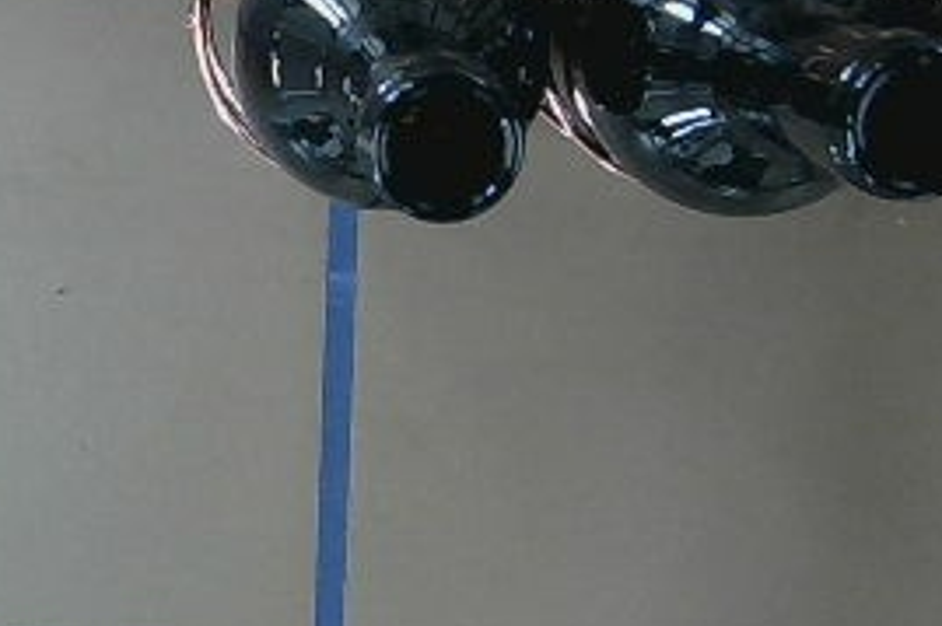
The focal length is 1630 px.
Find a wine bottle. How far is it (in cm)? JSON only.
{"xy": [390, 61], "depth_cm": 30.2}
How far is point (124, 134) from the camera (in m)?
0.531
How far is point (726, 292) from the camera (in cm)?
53.6
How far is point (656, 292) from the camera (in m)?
0.536
